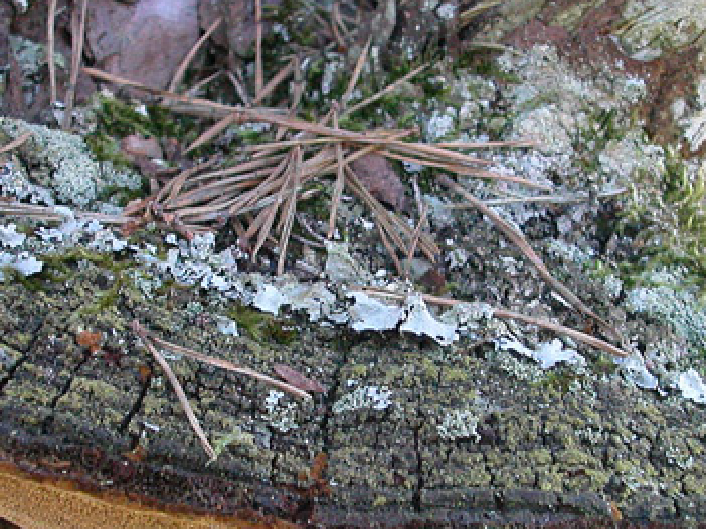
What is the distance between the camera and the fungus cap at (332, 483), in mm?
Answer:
194
